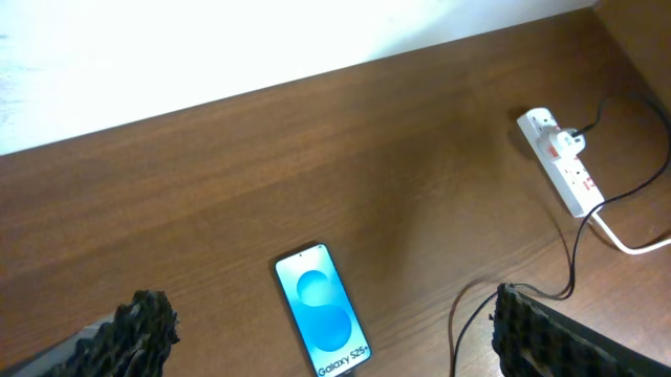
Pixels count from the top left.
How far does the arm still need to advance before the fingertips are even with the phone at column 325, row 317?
Around 24.5 cm
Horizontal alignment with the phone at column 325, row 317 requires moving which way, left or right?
Left
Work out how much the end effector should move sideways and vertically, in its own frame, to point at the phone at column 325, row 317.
Left: 1.4 cm / down: 26.5 cm
